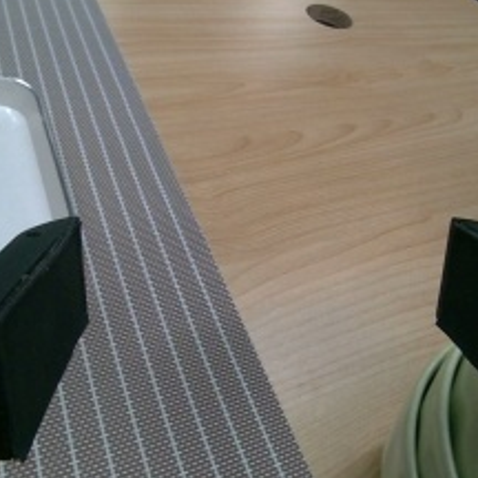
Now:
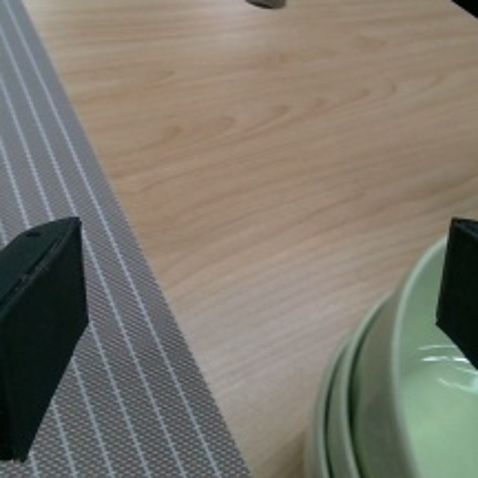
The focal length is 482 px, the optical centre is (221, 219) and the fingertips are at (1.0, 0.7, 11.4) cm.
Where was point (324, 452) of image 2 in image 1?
[415, 470]
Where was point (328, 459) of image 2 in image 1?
[419, 475]
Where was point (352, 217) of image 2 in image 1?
[419, 241]
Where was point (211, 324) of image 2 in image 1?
[279, 334]
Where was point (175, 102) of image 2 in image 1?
[245, 114]
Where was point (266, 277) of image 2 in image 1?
[334, 293]
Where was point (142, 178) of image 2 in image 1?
[214, 185]
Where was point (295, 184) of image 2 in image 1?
[362, 203]
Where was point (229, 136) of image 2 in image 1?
[297, 150]
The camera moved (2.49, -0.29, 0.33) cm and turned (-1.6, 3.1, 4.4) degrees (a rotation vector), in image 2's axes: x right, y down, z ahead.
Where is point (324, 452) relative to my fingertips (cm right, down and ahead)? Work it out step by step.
Match in image 1: (415, 470)
Lens distortion: small
With the camera's turn undone = (415, 470) rotated by (1.6, -3.1, -4.4) degrees = (400, 434)
Disparity in x = 400 - 324 = 76 px
Pixels from centre = 400 - 221 = 179 px
Depth = (focal length * move right - pixels from centre * move ahead) / disparity = (482 * 2.49 - 179 * 0.33) / 76 = (1200.18 - 59.07) / 76 = 1141.11 / 76 = 15.0 cm
Right of the camera = (x - centre x) * depth / focal length = (324 - 221) * 15.0 / 482 = 3.2 cm
Down from the camera = (y - centre y) * depth / focal length = (452 - 219) * 15.0 / 482 = 7.3 cm
From the fingertips = (right, down, depth) - fingertips = (3.2, 7.3, 15.0) - (1.0, 0.7, 11.4) = (2.2, 6.6, 3.6) cm
Between the fingers? no
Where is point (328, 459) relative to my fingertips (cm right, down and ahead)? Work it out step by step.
Match in image 1: (419, 475)
Lens distortion: small
With the camera's turn undone = (419, 475) rotated by (1.6, -3.1, -4.4) degrees = (404, 439)
Disparity in x = 404 - 328 = 76 px
Pixels from centre = 404 - 221 = 183 px
Depth = (focal length * move right - pixels from centre * move ahead) / disparity = (482 * 2.49 - 183 * 0.33) / 76 = (1200.18 - 60.39) / 76 = 1139.79 / 76 = 15.0 cm
Right of the camera = (x - centre x) * depth / focal length = (328 - 221) * 15.0 / 482 = 3.3 cm
Down from the camera = (y - centre y) * depth / focal length = (459 - 219) * 15.0 / 482 = 7.5 cm
From the fingertips = (right, down, depth) - fingertips = (3.3, 7.5, 15.0) - (1.0, 0.7, 11.4) = (2.3, 6.8, 3.6) cm
Between the fingers? no
